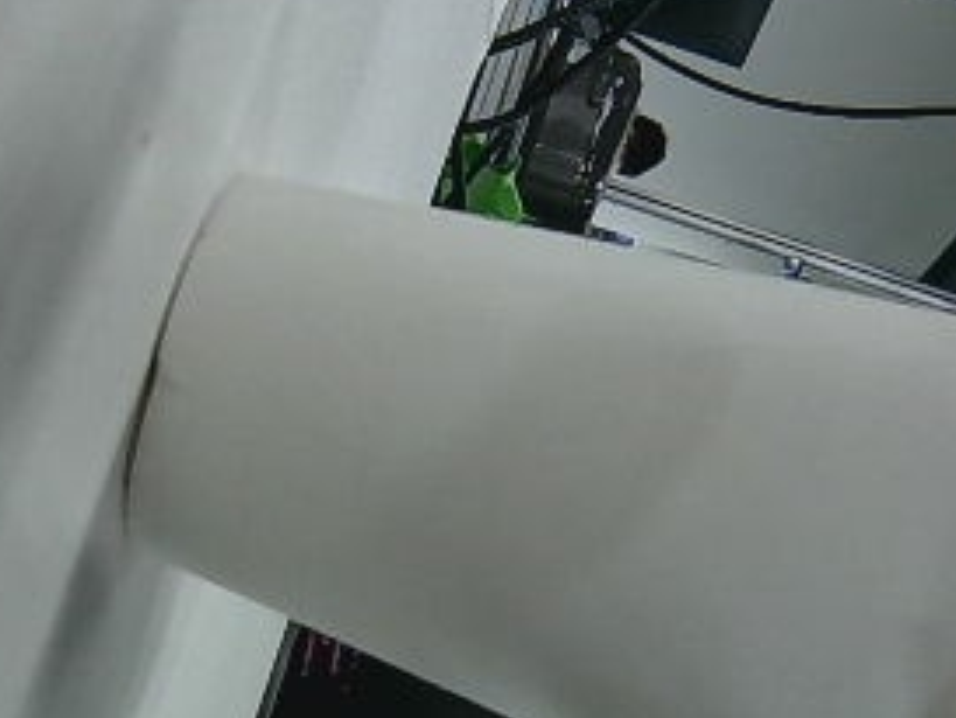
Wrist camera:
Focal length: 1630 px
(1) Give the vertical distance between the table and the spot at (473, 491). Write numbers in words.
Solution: Forty-one millimetres.
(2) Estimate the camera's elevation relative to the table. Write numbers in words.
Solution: Forty-one millimetres.
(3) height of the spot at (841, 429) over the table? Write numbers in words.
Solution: Seventy-nine millimetres.
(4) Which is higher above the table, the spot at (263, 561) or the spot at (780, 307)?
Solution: The spot at (780, 307).
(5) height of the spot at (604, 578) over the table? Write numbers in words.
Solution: Fifty-nine millimetres.
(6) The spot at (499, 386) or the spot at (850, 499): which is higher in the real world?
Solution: The spot at (850, 499).
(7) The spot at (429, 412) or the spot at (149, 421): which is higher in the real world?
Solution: The spot at (429, 412).
